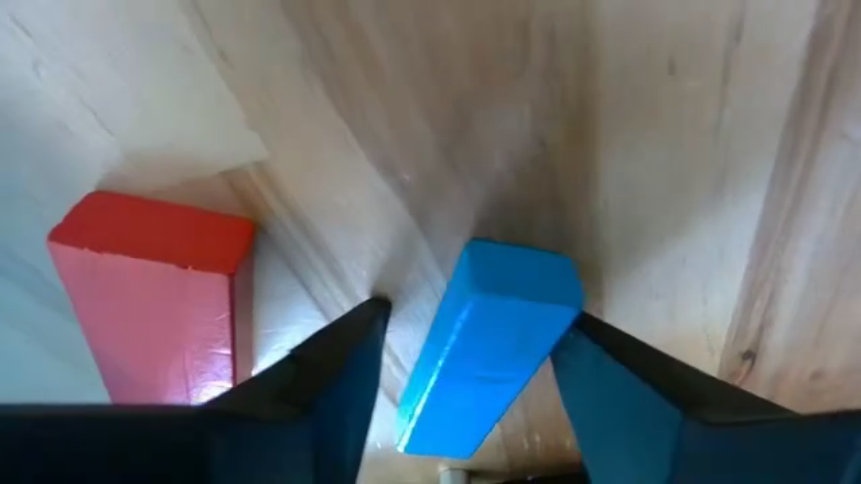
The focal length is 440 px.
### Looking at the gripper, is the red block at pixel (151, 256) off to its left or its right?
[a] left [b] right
a

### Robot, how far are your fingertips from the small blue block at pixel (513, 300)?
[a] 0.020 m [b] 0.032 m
b

